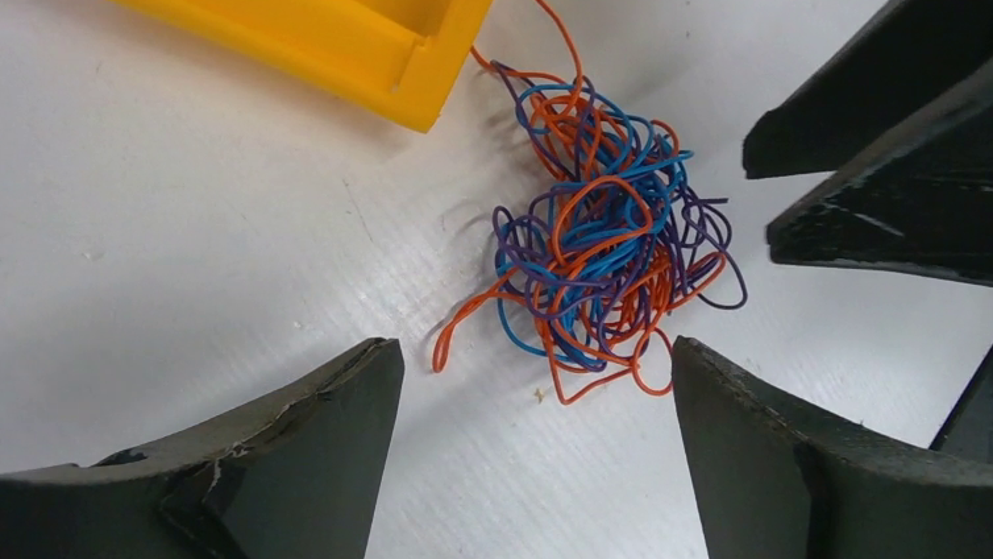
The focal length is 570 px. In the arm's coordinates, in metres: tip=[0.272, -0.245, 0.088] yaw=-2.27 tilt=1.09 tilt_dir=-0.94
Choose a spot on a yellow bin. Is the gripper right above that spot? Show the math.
Yellow bin: pixel (362, 24)
Where the gripper would land: (449, 356)
Offset right in the picture ≈ -0.043 m
Offset up in the picture ≈ 0.092 m
Picture right, in the arm's axes = (cos(yaw), sin(yaw)) = (cos(-2.27), sin(-2.27)) = (-0.644, -0.765)
Picture up, in the arm's axes = (-sin(yaw), cos(yaw)) = (0.765, -0.644)
Move = offset right × picture right + offset up × picture up = -0.043 × (-0.644, -0.765) + 0.092 × (0.765, -0.644) = (0.098, -0.026) m
New position = tip + move = (0.272, -0.245) + (0.098, -0.026) = (0.370, -0.271) m
Length of the move = √(0.098² + (-0.026)²) = 0.101 m
Lined up (within 0.02 m)? 0.101 ≥ 0.02, so no
